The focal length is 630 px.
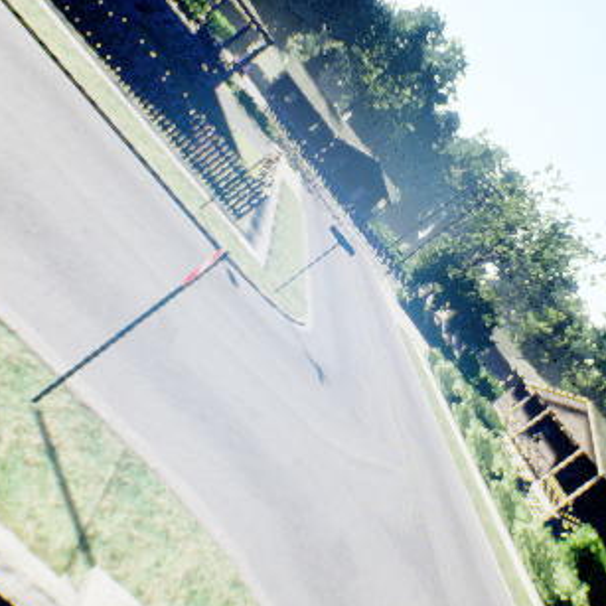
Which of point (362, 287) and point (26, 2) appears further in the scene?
point (362, 287)

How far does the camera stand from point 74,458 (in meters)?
6.49

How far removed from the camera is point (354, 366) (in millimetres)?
20604

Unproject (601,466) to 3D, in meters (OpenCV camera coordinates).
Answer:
(16.39, 8.85, 33.81)

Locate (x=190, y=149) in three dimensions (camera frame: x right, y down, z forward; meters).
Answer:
(-3.50, -5.03, 20.51)

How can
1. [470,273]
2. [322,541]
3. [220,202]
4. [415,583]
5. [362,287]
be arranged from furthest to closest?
1. [470,273]
2. [362,287]
3. [220,202]
4. [415,583]
5. [322,541]

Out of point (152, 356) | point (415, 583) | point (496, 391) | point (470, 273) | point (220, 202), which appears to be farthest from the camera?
point (496, 391)

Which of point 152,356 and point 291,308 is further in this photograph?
point 291,308

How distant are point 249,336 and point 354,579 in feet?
17.1

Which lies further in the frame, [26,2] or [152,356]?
[26,2]

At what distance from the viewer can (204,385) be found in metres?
10.2

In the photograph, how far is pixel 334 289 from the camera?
27448 mm

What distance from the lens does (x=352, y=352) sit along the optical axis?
21781mm

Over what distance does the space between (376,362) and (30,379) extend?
18643mm

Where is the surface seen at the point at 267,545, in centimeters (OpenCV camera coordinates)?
(-38, 306, 867)

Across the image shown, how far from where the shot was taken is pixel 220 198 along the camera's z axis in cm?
1898

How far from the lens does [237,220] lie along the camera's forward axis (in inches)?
755

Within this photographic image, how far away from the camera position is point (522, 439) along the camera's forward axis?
161ft

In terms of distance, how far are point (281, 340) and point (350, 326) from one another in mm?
9708

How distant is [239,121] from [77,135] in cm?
2707

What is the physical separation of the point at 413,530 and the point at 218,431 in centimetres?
698

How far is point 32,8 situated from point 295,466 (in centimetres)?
1220

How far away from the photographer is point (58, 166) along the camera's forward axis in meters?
10.8
